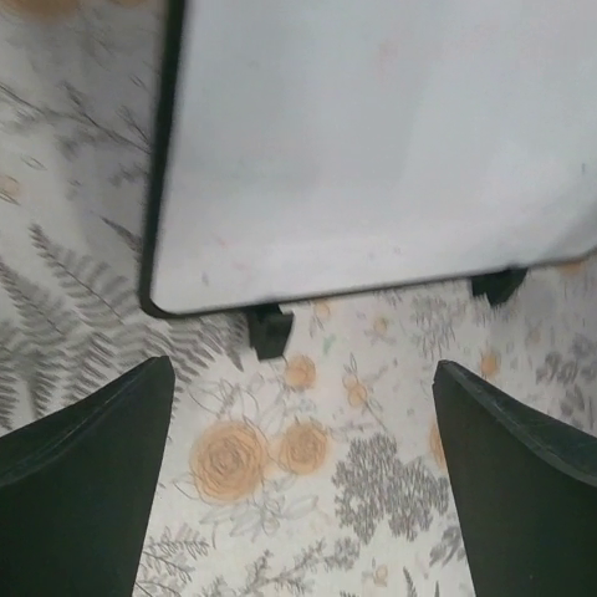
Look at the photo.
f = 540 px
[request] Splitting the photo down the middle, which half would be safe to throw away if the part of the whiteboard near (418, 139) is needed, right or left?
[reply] left
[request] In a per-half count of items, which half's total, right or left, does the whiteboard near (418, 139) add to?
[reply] right
